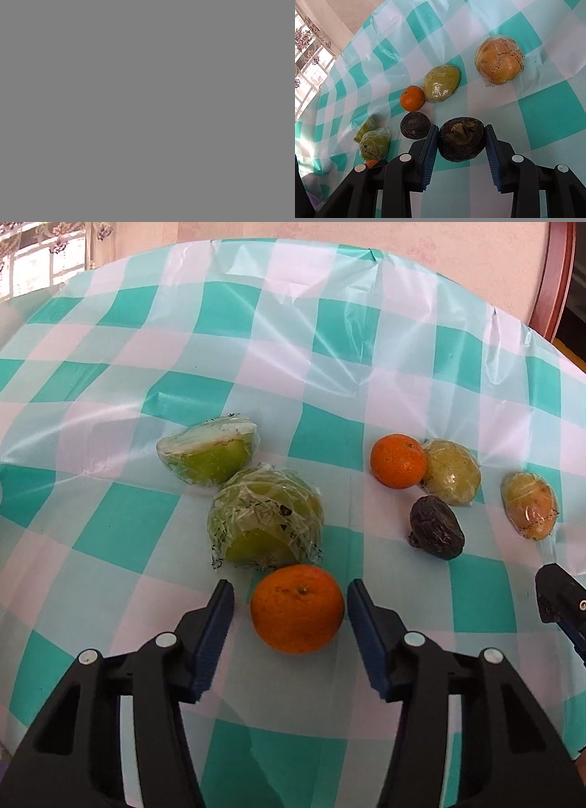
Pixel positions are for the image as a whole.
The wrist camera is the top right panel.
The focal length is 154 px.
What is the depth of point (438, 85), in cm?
20.9
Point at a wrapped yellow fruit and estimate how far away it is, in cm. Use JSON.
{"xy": [500, 61], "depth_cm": 15.8}
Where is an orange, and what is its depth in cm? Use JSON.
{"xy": [412, 98], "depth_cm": 21.9}
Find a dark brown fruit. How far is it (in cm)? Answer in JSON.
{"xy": [461, 138], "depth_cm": 10.6}
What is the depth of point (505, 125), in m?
0.138
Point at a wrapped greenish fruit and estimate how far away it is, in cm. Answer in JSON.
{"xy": [441, 83], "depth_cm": 20.8}
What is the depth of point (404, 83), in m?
0.291
